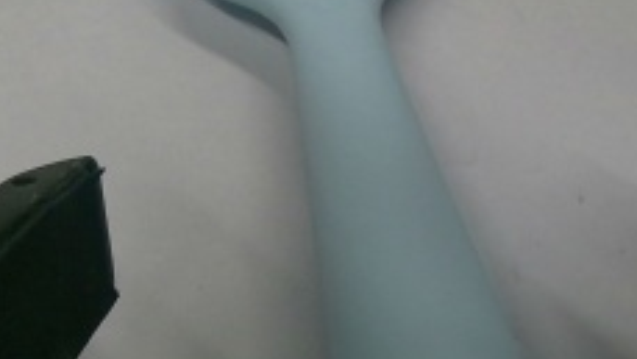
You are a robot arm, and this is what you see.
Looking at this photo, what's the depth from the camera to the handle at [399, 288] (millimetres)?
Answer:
93 millimetres
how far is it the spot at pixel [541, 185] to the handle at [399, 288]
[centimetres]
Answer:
5.1 centimetres
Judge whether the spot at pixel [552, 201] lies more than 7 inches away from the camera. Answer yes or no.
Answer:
no
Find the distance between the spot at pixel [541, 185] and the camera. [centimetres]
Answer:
12.6 centimetres
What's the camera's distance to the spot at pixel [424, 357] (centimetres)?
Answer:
8.7 centimetres
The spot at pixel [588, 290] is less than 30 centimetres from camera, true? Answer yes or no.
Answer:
yes
